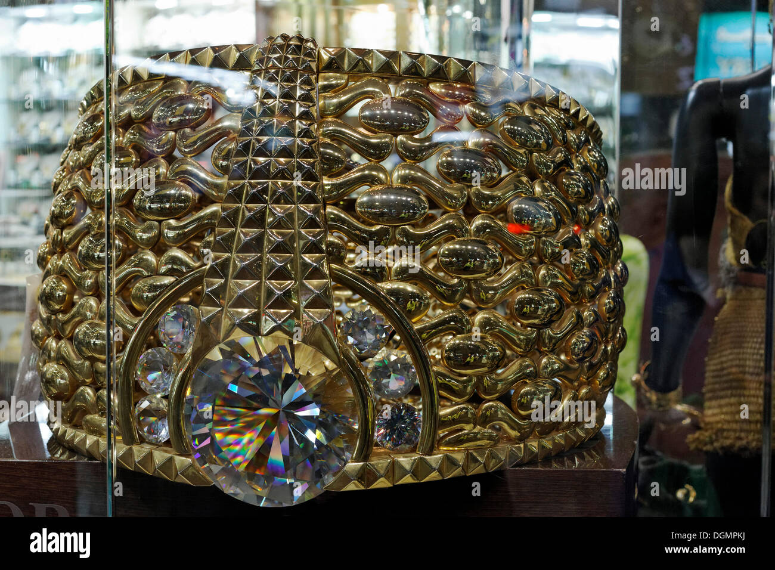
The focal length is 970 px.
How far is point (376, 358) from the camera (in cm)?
116.2
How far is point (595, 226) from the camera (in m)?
1.31
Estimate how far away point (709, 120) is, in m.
1.42
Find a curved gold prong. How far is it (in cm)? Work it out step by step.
Location: (411, 347)
Edge pixels: (341, 266), (433, 451)
Size in the image = sqrt((433 - 341)**2 + (451 - 266)**2) = 207 px
True size ~ 23.8 cm
Distance from the camera = focal length * true size / size in the image = 970 * 23.8 / 207 = 111.5 cm
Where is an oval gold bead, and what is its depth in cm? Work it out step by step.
Location: (391, 205)
Edge pixels: (355, 204), (427, 205)
Size in the image = sqrt((427 - 355)**2 + (205 - 204)**2) = 72 px
True size ~ 8.5 cm
Distance from the camera = focal length * true size / size in the image = 970 * 8.5 / 72 = 114.5 cm
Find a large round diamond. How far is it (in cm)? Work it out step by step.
Location: (270, 419)
Edge pixels: (212, 350), (324, 485)
Size in the image = sqrt((324 - 212)**2 + (485 - 350)**2) = 175 px
True size ~ 17.8 cm
Distance from the camera = focal length * true size / size in the image = 970 * 17.8 / 175 = 98.7 cm
